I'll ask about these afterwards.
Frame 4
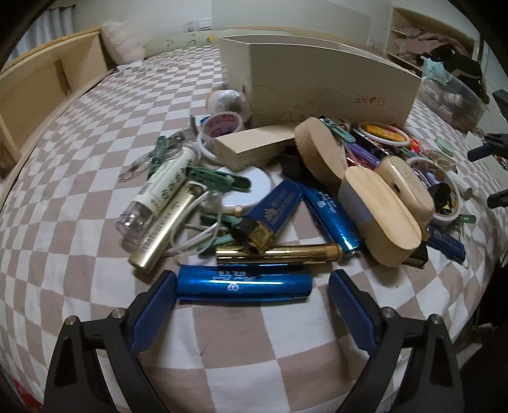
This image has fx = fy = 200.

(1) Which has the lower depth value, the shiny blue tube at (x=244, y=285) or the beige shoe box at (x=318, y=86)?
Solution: shiny blue tube
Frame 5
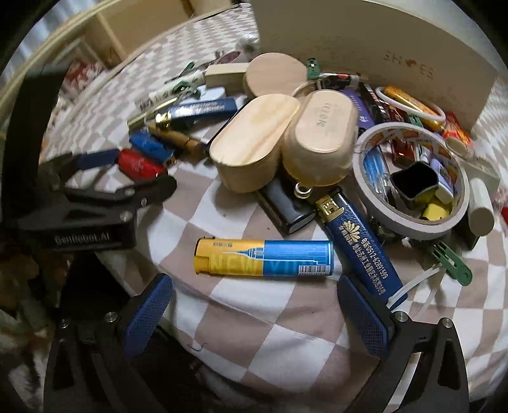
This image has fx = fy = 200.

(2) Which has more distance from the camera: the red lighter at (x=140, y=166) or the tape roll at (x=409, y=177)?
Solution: red lighter
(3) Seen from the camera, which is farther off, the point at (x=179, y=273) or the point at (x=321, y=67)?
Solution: point at (x=321, y=67)
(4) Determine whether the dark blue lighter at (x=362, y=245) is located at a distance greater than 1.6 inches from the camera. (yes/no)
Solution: Yes
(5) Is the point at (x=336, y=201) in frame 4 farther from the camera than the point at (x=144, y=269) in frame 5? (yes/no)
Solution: Yes
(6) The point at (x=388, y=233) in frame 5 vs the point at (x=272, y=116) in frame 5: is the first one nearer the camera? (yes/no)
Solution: Yes
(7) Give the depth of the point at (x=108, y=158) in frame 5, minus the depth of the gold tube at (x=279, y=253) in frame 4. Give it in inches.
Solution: 1.5
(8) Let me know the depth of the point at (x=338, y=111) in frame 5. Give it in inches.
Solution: 3.8
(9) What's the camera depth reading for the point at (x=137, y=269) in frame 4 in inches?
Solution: 4.5
